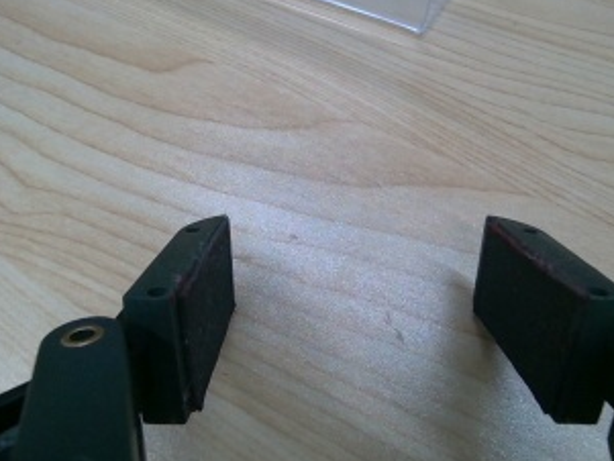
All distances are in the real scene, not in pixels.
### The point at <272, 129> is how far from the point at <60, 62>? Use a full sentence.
The actual distance between the point at <60, 62> and the point at <272, 129> is close to 78 millimeters.

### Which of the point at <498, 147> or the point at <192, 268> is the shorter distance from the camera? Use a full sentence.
Of the point at <192, 268> and the point at <498, 147>, the one nearer the lens is the point at <192, 268>.

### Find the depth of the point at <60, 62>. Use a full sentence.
The point at <60, 62> appears at a camera distance of 150 millimeters.

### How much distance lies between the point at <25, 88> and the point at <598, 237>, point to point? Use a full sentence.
The distance of the point at <25, 88> from the point at <598, 237> is about 177 millimeters.

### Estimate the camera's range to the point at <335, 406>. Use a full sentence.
The camera sees the point at <335, 406> at a depth of 96 millimeters.

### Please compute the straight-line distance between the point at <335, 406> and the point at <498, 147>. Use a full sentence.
The point at <335, 406> and the point at <498, 147> sit about 87 millimeters from each other.

